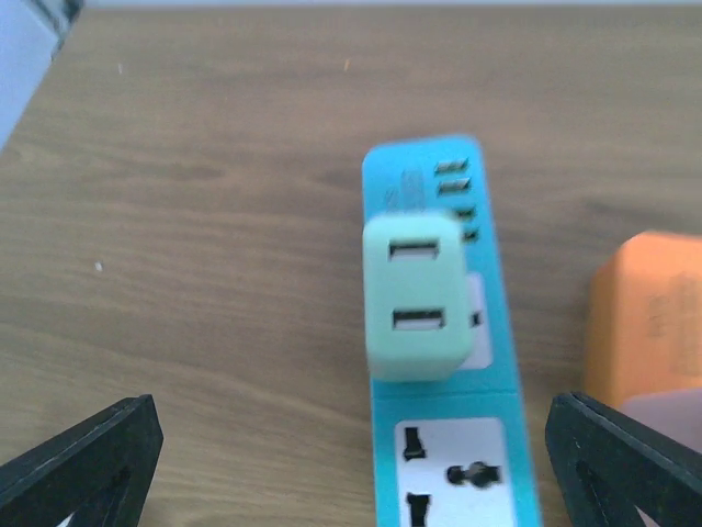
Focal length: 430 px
> Who's closer to the camera, the point at (257,83) or the point at (249,387)?
the point at (249,387)
> how far the mint-green plug at (415,296) from the blue power strip at (411,176)
[inches] A rough figure will do. Write numbers in words.
three inches
> What's the distance between the point at (319,238) and the point at (177,272)? [inches] A rough figure will do. Write numbers in words.
three inches
> From the camera's point of view, is the point at (319,238) more than 5.6 inches away? Return a boolean.
true
